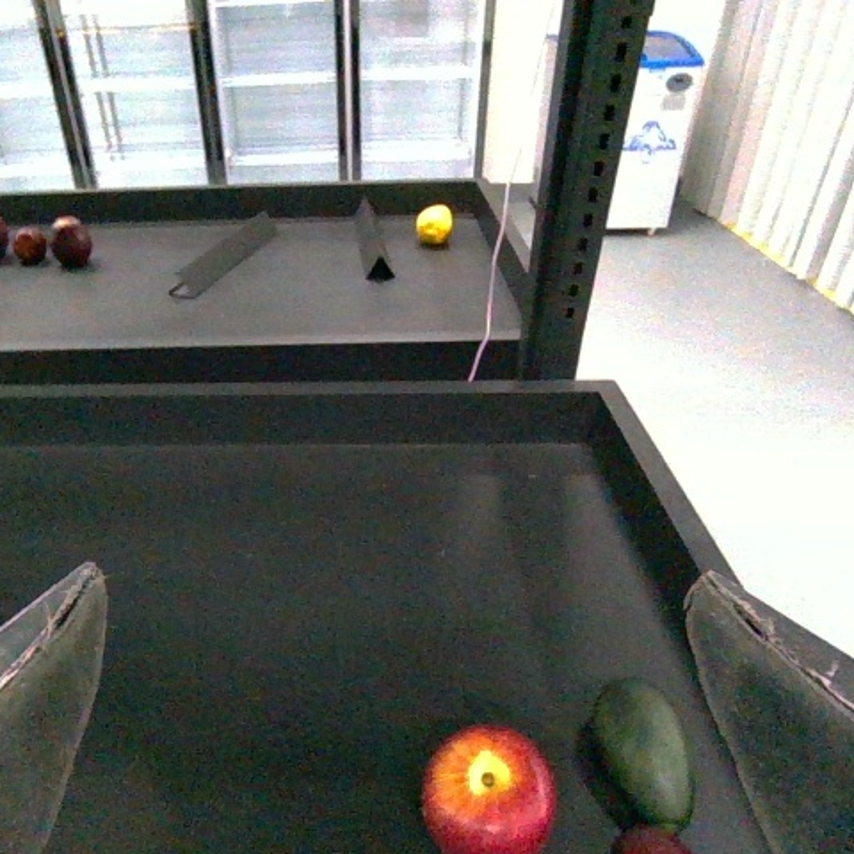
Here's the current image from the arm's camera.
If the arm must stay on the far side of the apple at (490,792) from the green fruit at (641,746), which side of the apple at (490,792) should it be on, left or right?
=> left
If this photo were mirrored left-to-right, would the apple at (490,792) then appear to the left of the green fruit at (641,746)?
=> no
